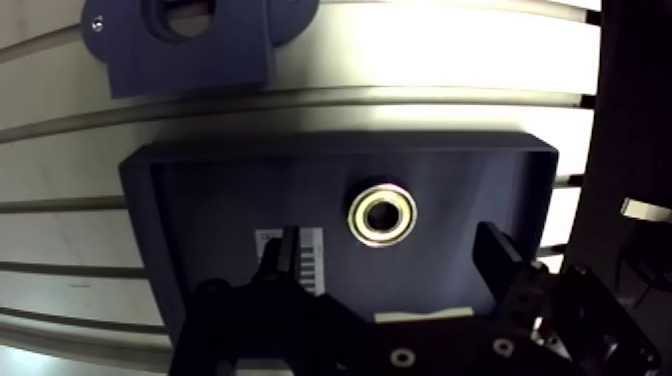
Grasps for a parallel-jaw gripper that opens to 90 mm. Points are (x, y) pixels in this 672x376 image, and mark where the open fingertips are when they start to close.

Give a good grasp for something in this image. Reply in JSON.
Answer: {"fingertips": [[329, 228], [430, 190]]}

